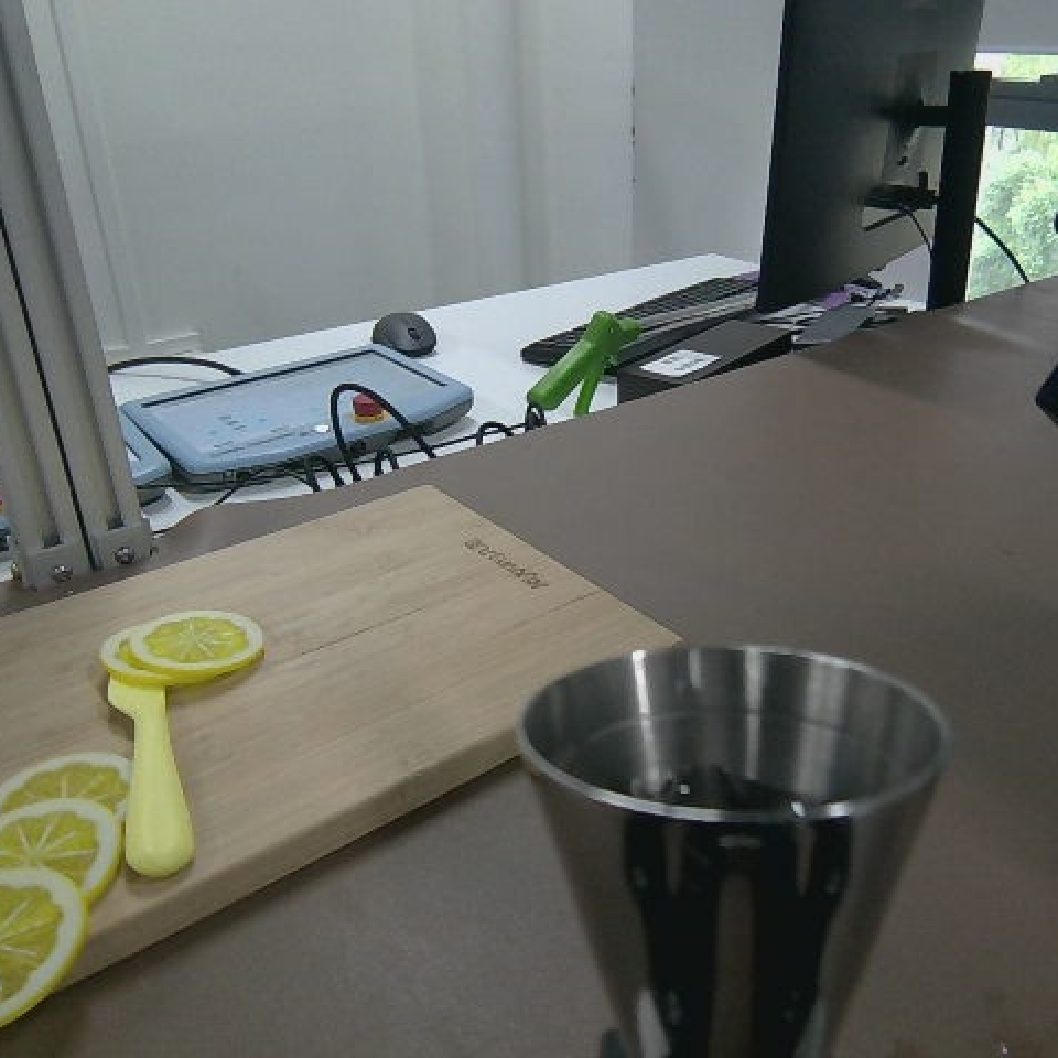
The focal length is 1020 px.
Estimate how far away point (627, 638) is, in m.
0.495
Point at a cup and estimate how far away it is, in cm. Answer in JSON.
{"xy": [732, 792], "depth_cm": 13.4}
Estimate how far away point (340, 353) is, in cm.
118.5
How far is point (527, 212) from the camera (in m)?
2.670
